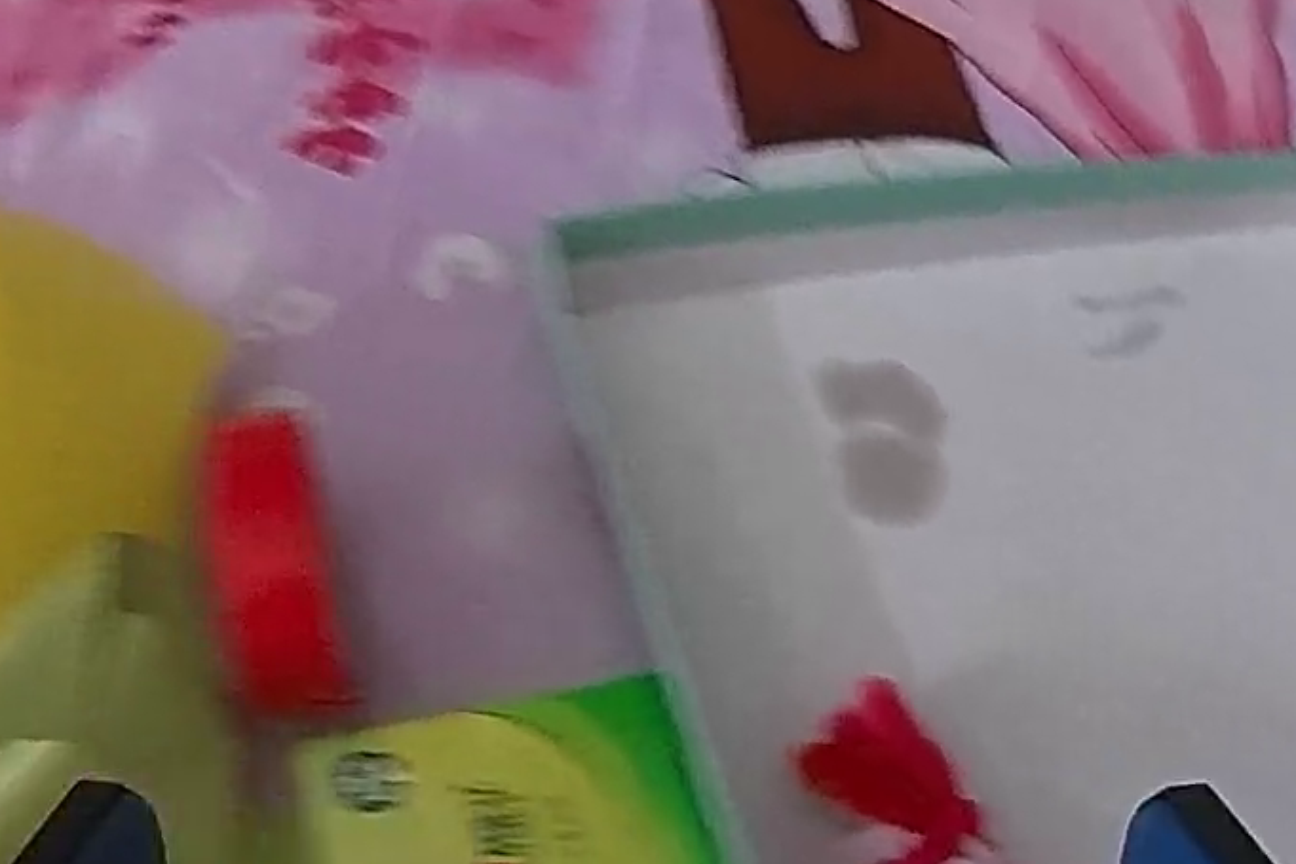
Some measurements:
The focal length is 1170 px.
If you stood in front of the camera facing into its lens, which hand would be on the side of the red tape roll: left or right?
right
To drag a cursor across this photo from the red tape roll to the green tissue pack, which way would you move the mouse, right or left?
right
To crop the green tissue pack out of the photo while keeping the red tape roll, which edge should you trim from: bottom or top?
bottom
